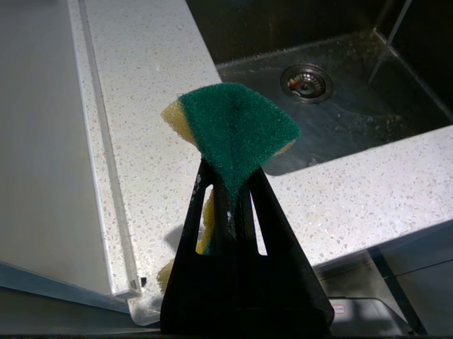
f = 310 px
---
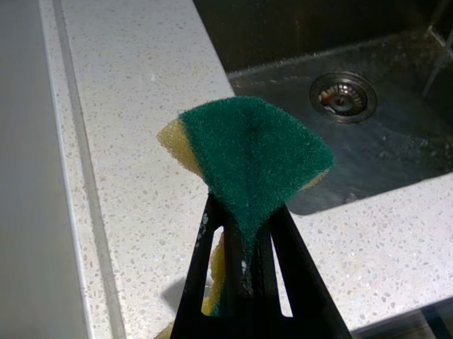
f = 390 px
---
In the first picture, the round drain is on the right.
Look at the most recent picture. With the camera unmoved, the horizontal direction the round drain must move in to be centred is left.
